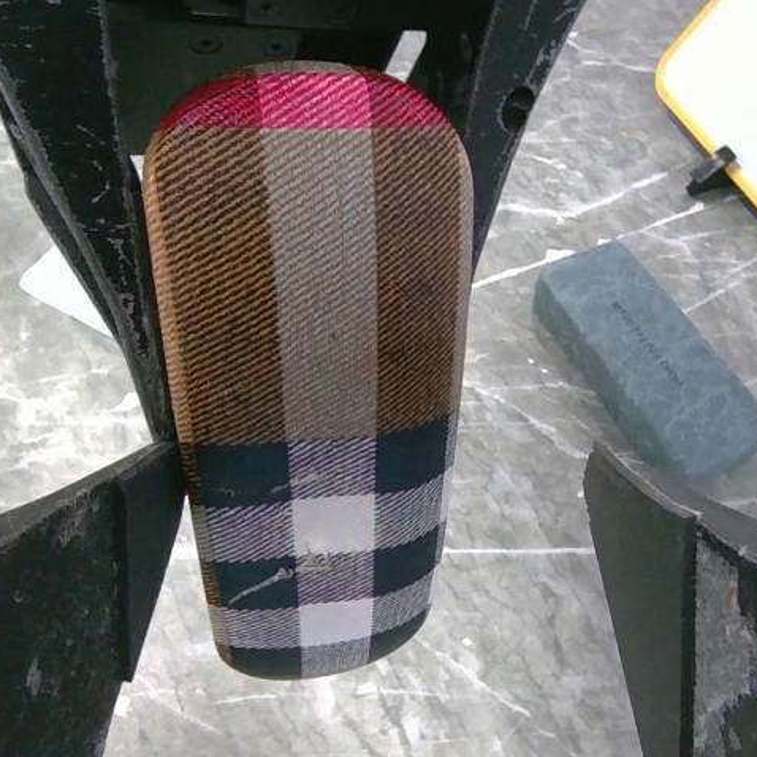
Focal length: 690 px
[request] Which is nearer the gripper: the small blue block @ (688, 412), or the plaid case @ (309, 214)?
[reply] The plaid case
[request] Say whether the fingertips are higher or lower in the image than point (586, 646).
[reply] Higher
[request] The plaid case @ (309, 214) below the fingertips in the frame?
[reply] No
